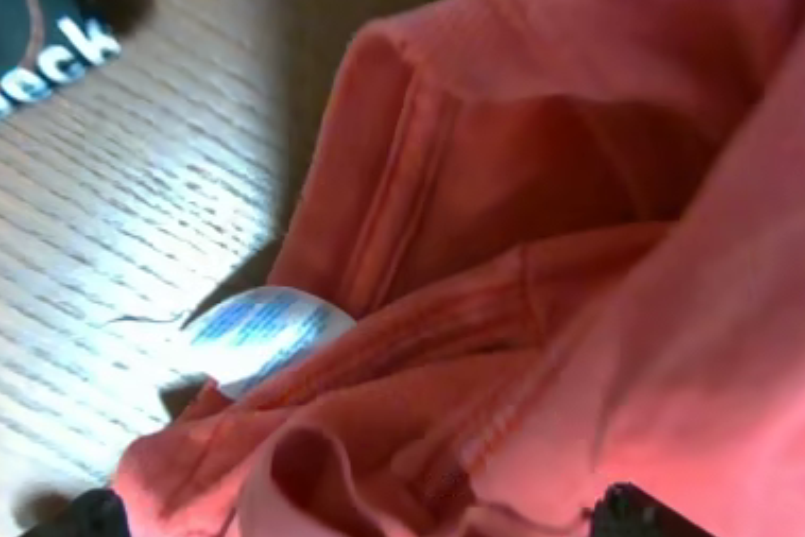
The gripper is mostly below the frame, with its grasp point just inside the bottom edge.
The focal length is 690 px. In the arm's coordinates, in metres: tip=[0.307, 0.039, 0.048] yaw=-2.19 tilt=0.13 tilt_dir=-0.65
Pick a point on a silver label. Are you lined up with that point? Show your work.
Silver label: pixel (255, 330)
Going straight down, the gripper lands at: (355, 485)
Gap right in the picture ≈ -0.022 m
Gap up in the picture ≈ 0.005 m
Picture right, in the arm's axes = (cos(yaw), sin(yaw)) = (cos(-2.19), sin(-2.19)) = (-0.580, -0.814)
Picture up, in the arm's axes = (-sin(yaw), cos(yaw)) = (0.814, -0.580)
Move = gap right × picture right + gap up × picture up = -0.022 × (-0.580, -0.814) + 0.005 × (0.814, -0.580) = (0.017, 0.015) m
New position = tip + move = (0.307, 0.039) + (0.017, 0.015) = (0.324, 0.054) m
Length of the move = √(0.017² + 0.015²) = 0.023 m
Lined up (within 0.02 m)? 0.023 ≥ 0.02, so no
